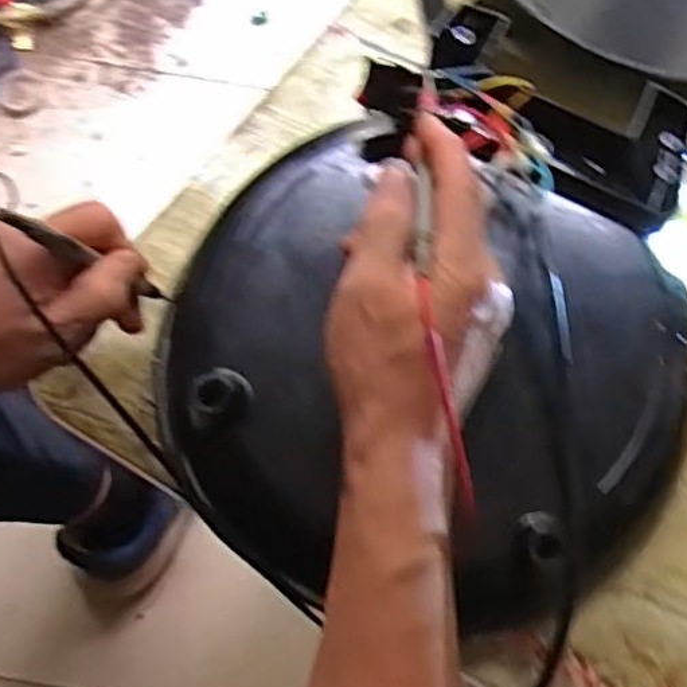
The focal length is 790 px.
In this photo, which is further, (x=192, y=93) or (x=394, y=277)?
(x=192, y=93)

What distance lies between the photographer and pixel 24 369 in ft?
1.402

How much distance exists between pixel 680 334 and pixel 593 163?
115 millimetres

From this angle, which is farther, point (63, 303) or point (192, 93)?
point (192, 93)

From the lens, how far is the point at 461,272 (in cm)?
33.5

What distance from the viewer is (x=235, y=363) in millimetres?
421

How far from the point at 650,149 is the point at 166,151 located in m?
0.892

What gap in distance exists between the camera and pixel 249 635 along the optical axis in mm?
895

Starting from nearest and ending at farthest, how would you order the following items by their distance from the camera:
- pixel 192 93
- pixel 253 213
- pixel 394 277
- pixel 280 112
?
pixel 394 277 < pixel 253 213 < pixel 280 112 < pixel 192 93

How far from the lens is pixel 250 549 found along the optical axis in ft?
1.438

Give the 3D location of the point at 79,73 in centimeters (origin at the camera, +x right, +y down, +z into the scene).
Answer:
(-37.2, -39.6, 124.0)

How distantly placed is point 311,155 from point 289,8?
85.9 cm

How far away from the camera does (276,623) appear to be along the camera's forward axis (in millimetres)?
884

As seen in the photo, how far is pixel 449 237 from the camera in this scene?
1.118 ft

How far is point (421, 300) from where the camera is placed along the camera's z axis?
1.084 feet

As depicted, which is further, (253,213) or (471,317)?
(253,213)

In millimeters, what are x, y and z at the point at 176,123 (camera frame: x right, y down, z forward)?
(-231, -320, 1202)

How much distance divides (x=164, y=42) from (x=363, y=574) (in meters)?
1.082

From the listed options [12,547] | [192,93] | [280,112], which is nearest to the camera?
[280,112]

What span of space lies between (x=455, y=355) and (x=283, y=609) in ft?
2.058

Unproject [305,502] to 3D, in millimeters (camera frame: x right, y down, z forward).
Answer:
(-17, 82, 418)

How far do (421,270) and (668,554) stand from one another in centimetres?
22.9

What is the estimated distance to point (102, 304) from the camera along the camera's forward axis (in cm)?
43.1
